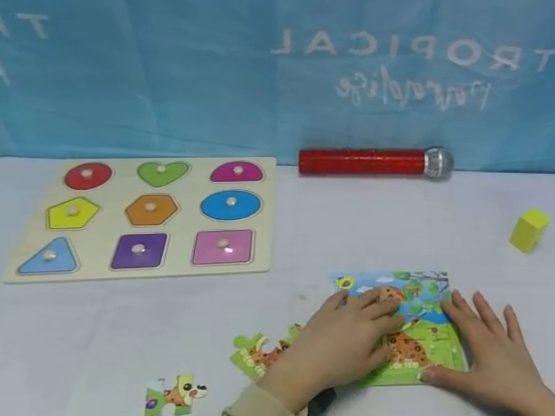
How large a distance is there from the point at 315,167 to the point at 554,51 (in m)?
0.370

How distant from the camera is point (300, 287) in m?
0.598

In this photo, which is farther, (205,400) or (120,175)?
(120,175)

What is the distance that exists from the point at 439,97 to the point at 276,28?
242 millimetres

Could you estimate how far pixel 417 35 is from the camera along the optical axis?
58.1 centimetres

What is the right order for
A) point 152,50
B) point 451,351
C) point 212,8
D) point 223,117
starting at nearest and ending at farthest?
point 451,351, point 212,8, point 152,50, point 223,117

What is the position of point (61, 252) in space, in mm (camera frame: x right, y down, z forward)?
(-247, 56, 651)

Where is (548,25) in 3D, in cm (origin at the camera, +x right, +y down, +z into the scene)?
(33.1, -25.1, 53.4)

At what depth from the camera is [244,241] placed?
0.649 m

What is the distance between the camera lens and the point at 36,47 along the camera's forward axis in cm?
65.0

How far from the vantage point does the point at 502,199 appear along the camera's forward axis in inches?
26.23

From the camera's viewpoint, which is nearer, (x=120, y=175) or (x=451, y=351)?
(x=451, y=351)

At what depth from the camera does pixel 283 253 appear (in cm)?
63.2

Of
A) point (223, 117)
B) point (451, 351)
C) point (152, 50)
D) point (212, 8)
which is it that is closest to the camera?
point (451, 351)

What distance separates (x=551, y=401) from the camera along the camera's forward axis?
1.409 feet

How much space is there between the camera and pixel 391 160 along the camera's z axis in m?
0.701

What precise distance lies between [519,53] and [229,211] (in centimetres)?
44.3

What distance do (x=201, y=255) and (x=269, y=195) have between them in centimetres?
13.0

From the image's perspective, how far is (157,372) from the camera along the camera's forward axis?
0.544m

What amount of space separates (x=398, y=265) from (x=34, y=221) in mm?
457

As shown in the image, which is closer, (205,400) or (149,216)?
(205,400)

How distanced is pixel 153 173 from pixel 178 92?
0.135 meters

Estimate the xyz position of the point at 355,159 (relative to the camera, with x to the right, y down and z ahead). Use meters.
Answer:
(0.113, -0.080, 0.707)
